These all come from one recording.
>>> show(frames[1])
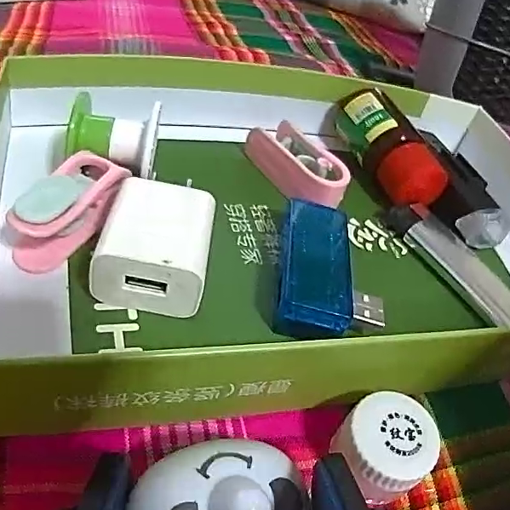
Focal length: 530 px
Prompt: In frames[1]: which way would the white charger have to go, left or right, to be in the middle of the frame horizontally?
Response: right

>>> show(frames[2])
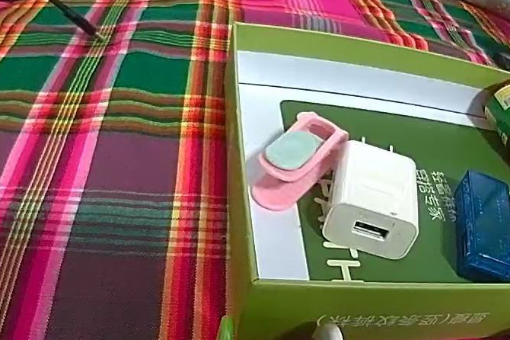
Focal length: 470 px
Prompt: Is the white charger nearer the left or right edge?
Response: right

